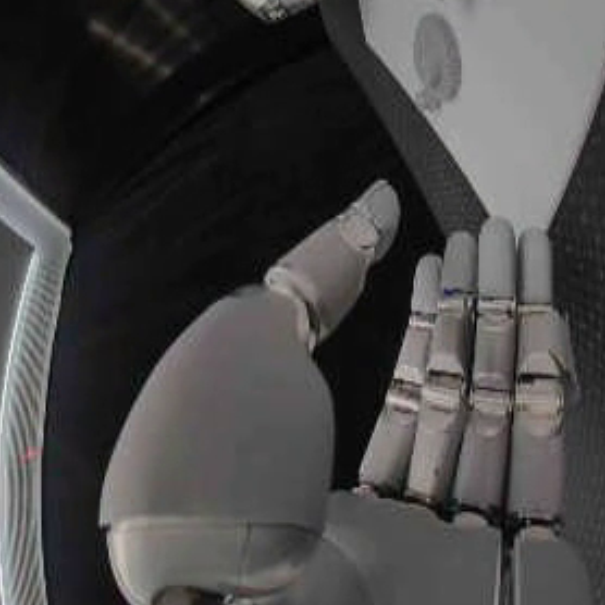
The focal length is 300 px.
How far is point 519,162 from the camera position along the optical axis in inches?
6.34

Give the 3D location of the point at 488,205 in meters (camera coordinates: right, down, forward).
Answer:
(0.162, -0.072, 0.226)

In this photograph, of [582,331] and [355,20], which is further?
[355,20]

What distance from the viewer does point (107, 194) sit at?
1.889 meters

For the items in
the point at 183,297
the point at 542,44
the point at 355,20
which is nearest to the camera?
the point at 542,44

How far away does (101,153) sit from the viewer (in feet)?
5.413

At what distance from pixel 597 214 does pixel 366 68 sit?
1.486 feet

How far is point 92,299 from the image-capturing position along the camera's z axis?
1404 millimetres

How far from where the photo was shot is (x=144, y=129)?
1.630 m

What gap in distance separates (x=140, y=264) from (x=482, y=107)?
1.395 metres

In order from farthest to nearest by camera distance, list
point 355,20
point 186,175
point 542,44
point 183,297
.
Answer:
1. point 186,175
2. point 183,297
3. point 355,20
4. point 542,44

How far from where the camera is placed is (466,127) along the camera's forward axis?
215mm

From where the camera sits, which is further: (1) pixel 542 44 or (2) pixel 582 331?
(2) pixel 582 331

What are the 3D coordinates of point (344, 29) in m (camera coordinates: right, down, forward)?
(0.066, -0.416, 0.477)

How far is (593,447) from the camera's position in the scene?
0.144 meters

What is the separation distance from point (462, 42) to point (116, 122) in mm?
1974

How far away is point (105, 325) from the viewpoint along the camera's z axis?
1.237 meters

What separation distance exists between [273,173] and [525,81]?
103.3cm

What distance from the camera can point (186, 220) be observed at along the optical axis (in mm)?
1217

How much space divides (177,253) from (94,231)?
1093 millimetres

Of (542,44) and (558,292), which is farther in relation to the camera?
(558,292)

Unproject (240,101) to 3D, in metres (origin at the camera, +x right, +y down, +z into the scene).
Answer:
(-0.356, -0.877, 1.498)

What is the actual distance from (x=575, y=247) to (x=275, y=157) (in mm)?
1116
